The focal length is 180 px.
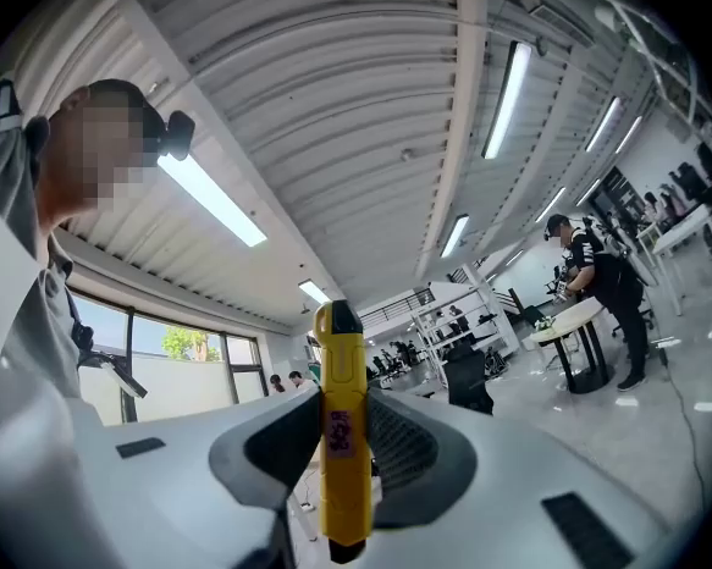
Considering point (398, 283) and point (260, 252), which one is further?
point (398, 283)

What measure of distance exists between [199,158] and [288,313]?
3537 mm

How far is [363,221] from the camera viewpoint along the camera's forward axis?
2449mm

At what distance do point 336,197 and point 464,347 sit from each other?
2.209m

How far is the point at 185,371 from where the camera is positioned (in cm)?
183.3

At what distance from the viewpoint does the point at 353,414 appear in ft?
0.306

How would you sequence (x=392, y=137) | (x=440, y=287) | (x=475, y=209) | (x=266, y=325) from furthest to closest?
(x=440, y=287), (x=266, y=325), (x=475, y=209), (x=392, y=137)

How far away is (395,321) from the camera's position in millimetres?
5377

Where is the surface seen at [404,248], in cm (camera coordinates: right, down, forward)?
(93.8, -69.6, 349.3)

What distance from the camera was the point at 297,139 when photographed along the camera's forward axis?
1.268m

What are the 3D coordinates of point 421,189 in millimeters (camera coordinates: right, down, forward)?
(880, -1263, 2284)

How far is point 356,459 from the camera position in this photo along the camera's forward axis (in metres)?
0.081

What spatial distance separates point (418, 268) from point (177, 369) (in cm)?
510.8

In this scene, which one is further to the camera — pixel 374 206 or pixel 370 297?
pixel 370 297

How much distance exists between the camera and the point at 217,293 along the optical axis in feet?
8.064

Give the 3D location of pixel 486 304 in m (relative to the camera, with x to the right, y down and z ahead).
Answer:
(3.486, 0.483, 4.376)

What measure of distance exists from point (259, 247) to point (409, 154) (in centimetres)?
200.1

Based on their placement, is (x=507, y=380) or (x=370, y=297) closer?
(x=507, y=380)

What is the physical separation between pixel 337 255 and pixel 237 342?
2709 millimetres

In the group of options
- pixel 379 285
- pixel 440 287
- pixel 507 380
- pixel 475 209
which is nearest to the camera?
pixel 507 380

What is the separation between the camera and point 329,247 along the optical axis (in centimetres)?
264.4

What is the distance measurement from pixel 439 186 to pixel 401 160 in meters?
0.820

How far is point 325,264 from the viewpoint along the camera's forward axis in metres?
2.978
